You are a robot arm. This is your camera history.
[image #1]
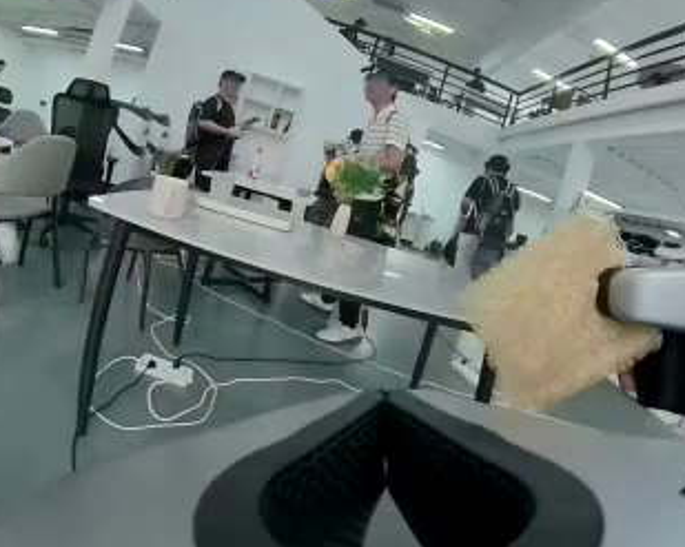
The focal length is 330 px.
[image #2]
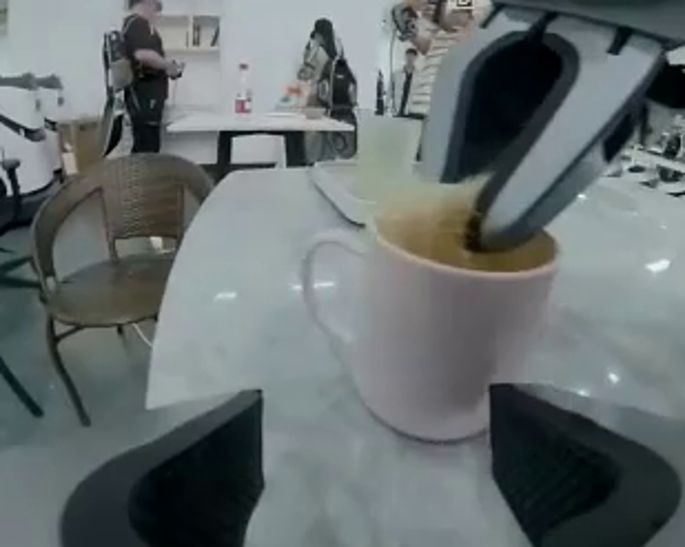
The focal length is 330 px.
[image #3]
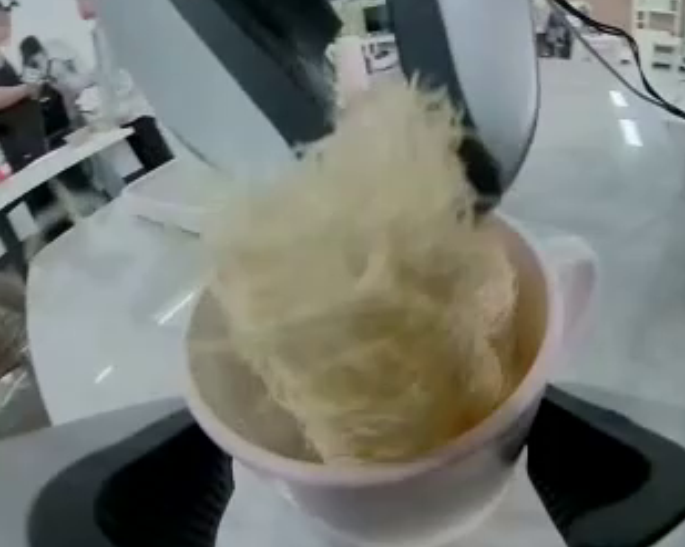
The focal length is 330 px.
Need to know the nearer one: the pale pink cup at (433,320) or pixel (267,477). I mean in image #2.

the pale pink cup at (433,320)

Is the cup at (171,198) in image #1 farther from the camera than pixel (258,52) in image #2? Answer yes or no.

no

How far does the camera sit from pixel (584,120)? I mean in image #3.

~0.34 m

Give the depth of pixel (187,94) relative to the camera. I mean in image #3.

~0.06 m

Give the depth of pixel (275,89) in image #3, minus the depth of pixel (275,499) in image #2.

-0.06 m

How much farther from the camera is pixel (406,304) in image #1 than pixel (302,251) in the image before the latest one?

0.38 m

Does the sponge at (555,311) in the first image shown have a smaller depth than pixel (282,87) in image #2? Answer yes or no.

yes

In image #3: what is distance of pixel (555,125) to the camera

~0.34 m

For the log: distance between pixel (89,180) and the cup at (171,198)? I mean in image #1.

~2.15 m

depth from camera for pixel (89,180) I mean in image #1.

~2.18 m

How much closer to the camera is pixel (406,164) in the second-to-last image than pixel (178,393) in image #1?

0.83 m

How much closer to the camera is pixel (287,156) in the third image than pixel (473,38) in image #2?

0.06 m

